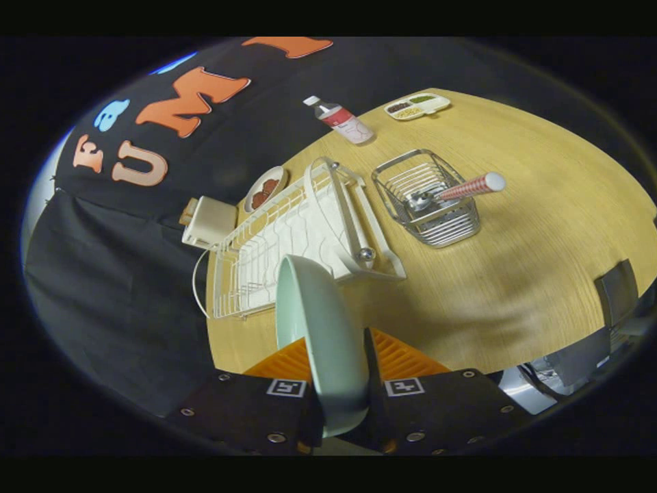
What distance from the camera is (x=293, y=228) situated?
0.474 metres

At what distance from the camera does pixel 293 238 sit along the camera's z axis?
1.513 ft

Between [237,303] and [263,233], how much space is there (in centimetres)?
22.0

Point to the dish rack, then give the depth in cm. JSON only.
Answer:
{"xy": [278, 239], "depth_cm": 49.7}

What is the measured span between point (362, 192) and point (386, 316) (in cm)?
23.8

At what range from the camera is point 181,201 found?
0.842 metres

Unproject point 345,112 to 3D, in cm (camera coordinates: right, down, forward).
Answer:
(3.1, -31.5, 38.1)

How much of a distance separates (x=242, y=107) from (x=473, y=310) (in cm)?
80.4

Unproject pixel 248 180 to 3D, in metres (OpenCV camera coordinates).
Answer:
(-0.317, -0.299, 0.809)

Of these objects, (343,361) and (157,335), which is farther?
(157,335)

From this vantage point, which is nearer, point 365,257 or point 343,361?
point 343,361

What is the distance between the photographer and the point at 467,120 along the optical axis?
288 mm

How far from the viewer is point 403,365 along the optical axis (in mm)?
86

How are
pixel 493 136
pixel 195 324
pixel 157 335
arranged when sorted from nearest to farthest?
pixel 493 136, pixel 157 335, pixel 195 324

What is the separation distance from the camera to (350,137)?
44.3cm

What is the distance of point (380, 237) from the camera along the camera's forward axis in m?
0.314

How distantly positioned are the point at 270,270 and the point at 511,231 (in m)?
0.449

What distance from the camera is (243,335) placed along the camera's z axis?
475 millimetres
